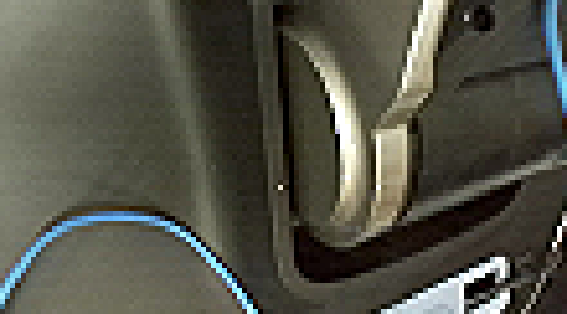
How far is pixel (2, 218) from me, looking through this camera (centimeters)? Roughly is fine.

21 centimeters

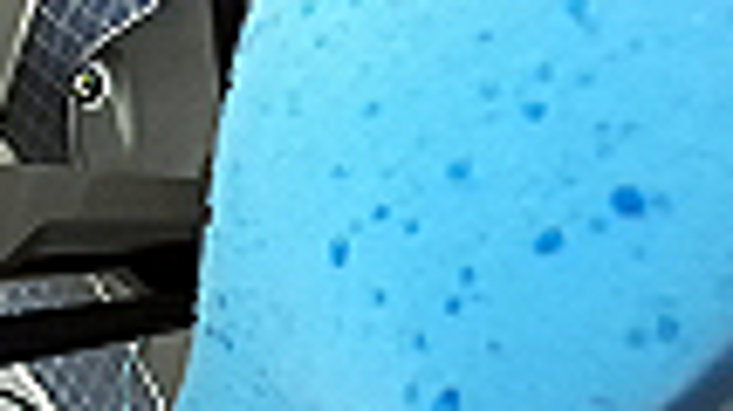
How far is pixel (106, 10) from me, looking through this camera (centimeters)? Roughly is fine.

108 centimeters

